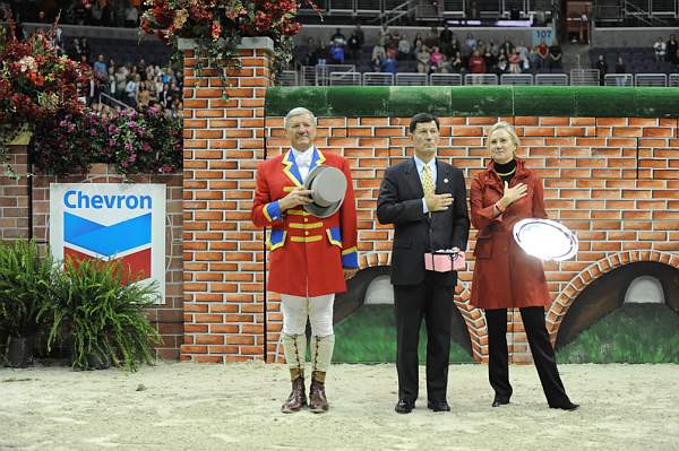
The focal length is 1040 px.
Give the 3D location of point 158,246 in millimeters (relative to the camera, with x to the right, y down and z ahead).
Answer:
(-1426, 170, 8250)

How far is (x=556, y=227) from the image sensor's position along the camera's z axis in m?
6.17

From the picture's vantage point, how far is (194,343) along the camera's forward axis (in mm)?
8102

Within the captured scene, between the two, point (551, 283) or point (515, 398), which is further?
point (551, 283)

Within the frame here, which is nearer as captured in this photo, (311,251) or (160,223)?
(311,251)

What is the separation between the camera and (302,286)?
6.14 m

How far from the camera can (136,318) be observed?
7770 mm

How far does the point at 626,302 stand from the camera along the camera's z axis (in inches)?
318

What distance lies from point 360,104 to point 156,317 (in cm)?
232

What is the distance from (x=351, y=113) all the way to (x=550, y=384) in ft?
9.33

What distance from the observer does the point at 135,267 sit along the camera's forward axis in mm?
8234

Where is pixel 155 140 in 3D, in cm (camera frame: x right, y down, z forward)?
(-146, -67, 830)

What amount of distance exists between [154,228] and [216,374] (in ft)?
4.64

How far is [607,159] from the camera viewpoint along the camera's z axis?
7988mm

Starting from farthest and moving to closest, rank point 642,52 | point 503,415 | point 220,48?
point 642,52, point 220,48, point 503,415

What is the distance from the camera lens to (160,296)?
8.23 metres

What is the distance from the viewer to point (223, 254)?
8.06 meters

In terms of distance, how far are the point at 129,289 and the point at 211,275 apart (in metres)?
0.63

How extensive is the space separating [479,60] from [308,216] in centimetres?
2017

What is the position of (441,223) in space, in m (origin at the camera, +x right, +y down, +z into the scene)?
(0.61, -0.01, 6.21)

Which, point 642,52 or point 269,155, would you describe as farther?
point 642,52

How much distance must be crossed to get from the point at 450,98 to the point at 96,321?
124 inches

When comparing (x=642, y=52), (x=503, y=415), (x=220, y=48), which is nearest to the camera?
(x=503, y=415)
